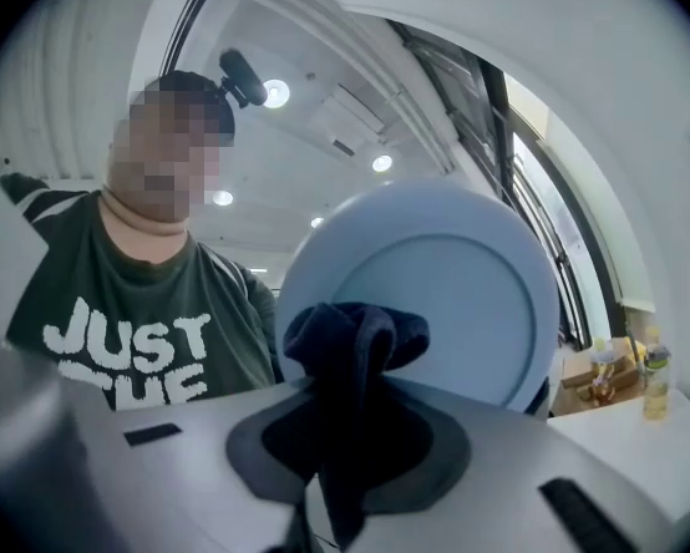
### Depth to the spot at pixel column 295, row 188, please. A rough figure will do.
The spot at pixel column 295, row 188 appears at a camera distance of 16 feet.

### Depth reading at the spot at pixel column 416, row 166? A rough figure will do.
Relative to the camera, the spot at pixel column 416, row 166 sits at a depth of 15 feet.

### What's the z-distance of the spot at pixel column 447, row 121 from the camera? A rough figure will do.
The distance from the camera to the spot at pixel column 447, row 121 comes out to 10 feet.

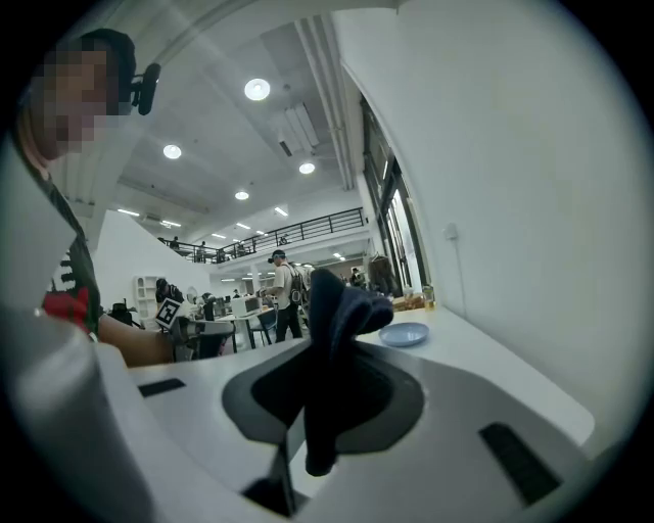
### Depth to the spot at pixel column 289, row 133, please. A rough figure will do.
The spot at pixel column 289, row 133 appears at a camera distance of 11 feet.

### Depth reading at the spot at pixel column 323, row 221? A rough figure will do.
Relative to the camera, the spot at pixel column 323, row 221 sits at a depth of 19 feet.

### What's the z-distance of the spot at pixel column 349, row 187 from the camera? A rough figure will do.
The distance from the camera to the spot at pixel column 349, row 187 comes out to 19 feet.

